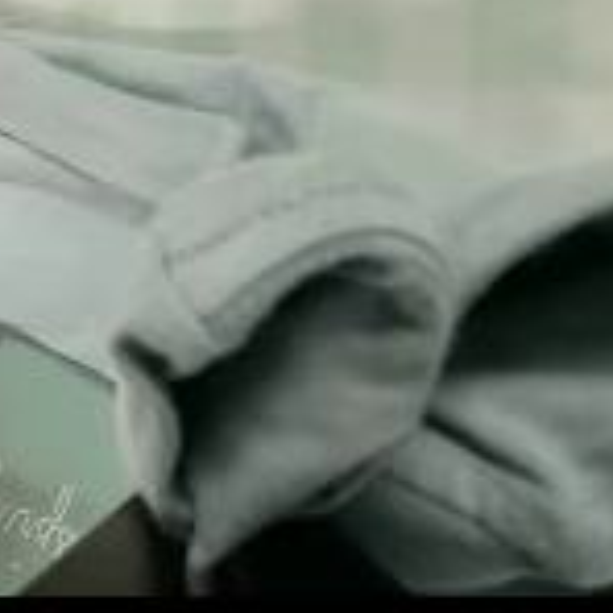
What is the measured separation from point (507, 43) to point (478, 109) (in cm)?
2.7

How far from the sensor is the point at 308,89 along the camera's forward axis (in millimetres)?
418

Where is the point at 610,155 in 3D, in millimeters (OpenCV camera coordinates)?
(107, -54, 352)

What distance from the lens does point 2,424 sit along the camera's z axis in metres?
0.58

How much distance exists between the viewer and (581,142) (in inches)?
14.05

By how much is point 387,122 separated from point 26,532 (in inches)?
13.41

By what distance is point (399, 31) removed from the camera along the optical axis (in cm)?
39.0

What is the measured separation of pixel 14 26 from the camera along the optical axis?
1.722 feet

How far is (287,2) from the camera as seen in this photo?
0.42 m

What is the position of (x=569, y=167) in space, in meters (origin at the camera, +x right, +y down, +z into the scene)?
(0.096, -0.051, 0.361)

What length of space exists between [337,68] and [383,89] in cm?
2.4

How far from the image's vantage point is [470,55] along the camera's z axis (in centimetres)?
37.5

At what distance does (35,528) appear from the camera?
0.56 m

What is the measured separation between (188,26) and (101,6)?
0.202 feet

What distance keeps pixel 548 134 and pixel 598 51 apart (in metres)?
0.03

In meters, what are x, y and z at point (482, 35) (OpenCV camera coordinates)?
(0.066, -0.103, 0.371)

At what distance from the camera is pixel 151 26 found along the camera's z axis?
0.46 m

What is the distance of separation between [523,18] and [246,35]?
0.422 ft
